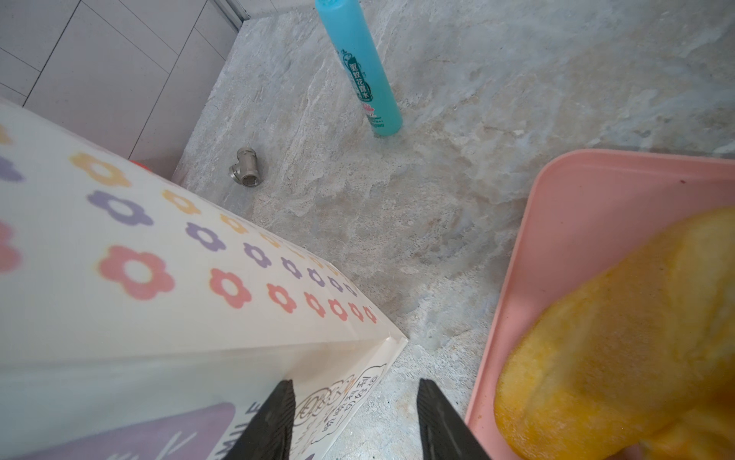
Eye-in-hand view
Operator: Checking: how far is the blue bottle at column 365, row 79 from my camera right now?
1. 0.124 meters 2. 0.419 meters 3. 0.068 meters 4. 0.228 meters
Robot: 4
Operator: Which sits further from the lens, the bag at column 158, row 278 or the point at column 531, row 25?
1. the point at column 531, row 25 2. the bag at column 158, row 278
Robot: 1
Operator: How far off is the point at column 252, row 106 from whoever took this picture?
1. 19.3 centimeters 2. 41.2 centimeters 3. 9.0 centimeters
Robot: 2
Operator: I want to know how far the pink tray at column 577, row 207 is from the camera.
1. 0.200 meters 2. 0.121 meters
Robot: 1
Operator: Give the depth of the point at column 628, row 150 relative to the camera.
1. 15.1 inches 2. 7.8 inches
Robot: 2
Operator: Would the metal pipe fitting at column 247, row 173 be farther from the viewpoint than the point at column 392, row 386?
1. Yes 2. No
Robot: 1
